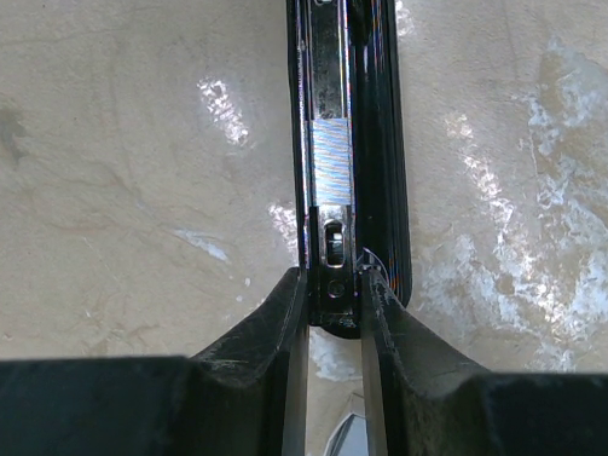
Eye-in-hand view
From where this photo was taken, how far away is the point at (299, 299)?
11.5 cm.
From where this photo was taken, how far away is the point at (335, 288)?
14.0 cm.
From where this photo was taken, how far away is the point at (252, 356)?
8.1 cm.
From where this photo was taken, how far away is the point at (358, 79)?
14.6 cm.
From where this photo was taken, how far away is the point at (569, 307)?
17.0 cm.
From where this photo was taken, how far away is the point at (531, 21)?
15.8 cm.
